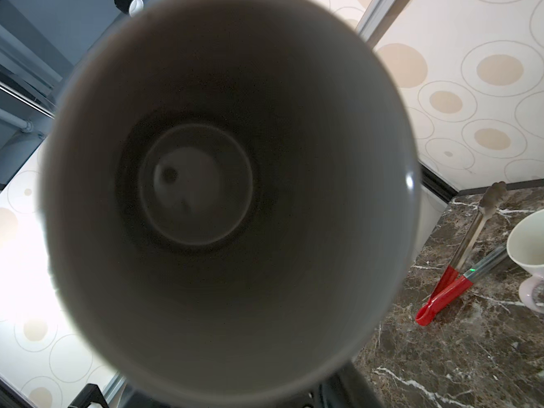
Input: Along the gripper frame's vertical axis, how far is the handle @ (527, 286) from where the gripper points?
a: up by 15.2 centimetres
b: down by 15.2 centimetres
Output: b
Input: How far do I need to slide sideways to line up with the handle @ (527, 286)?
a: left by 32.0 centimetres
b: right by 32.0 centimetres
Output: b
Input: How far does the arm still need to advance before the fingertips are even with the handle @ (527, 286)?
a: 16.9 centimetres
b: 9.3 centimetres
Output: a
